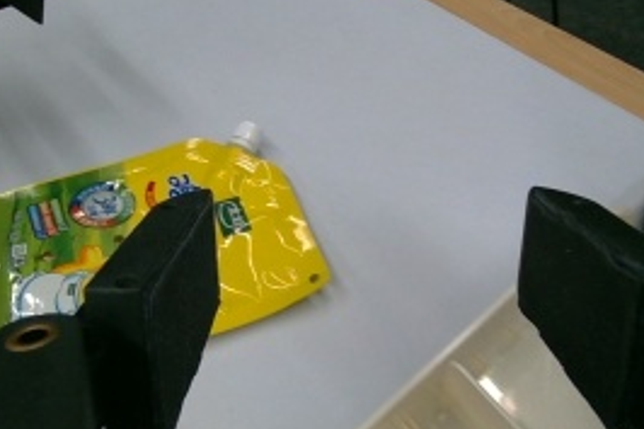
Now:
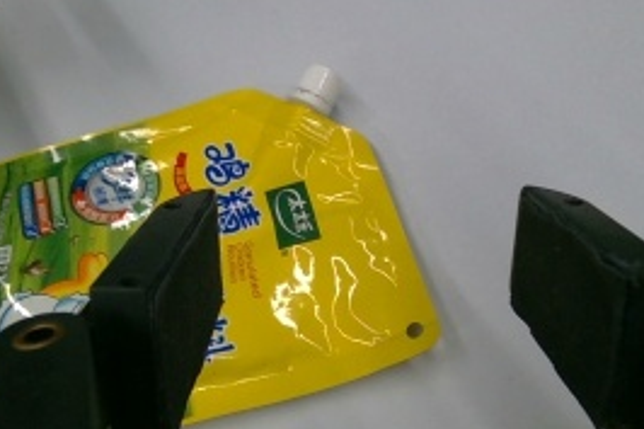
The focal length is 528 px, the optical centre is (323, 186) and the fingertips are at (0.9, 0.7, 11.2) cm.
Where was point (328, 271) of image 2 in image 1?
[255, 249]
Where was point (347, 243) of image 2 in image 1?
[268, 232]
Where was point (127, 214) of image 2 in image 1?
[112, 221]
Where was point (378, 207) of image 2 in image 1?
[290, 211]
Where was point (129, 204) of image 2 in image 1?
[113, 216]
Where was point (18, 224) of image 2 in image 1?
[30, 230]
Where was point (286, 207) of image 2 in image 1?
[227, 213]
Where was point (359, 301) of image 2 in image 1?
[276, 265]
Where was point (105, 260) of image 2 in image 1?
[100, 251]
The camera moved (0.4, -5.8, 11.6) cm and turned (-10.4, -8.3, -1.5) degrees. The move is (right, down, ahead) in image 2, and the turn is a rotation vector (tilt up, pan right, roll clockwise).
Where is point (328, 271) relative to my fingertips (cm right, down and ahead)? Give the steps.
In image 1: (255, 249)
Lens distortion: small
Corrected for the turn = (255, 249) rotated by (10.4, 8.3, 1.5) degrees = (332, 152)
Disparity in y = 152 - 271 = -119 px
Pixels from centre = 152 - 186 = -34 px
Depth = (focal length · move down - pixels from centre · move ahead) / disparity = (528 · (-5.8) - (-34) · 11.6) / (-119) = (-3062.4 - (-394.4)) / (-119) = -2668 / (-119) = 22.4 cm
Right of the camera = (x - centre x) · depth / focal length = (328 - 323) · 22.4 / 528 = 0.2 cm
Down from the camera = (y - centre y) · depth / focal length = (271 - 186) · 22.4 / 528 = 3.6 cm
From the fingertips = (right, down, depth) - fingertips = (0.2, 3.6, 22.4) - (0.9, 0.7, 11.2) = (-0.7, 2.9, 11.2) cm
Is that point where the fingertips would close? no
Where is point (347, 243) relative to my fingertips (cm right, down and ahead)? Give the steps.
In image 1: (268, 232)
Lens distortion: small
Corrected for the turn = (268, 232) rotated by (10.4, 8.3, 1.5) degrees = (345, 135)
Disparity in y = 135 - 243 = -108 px
Pixels from centre = 135 - 186 = -51 px
Depth = (focal length · move down - pixels from centre · move ahead) / disparity = (528 · (-5.8) - (-51) · 11.6) / (-108) = (-3062.4 - (-591.6)) / (-108) = -2470.8 / (-108) = 22.9 cm
Right of the camera = (x - centre x) · depth / focal length = (347 - 323) · 22.9 / 528 = 1.0 cm
Down from the camera = (y - centre y) · depth / focal length = (243 - 186) · 22.9 / 528 = 2.5 cm
From the fingertips = (right, down, depth) - fingertips = (1.0, 2.5, 22.9) - (0.9, 0.7, 11.2) = (0.1, 1.8, 11.7) cm
Is that point where the fingertips would close? no
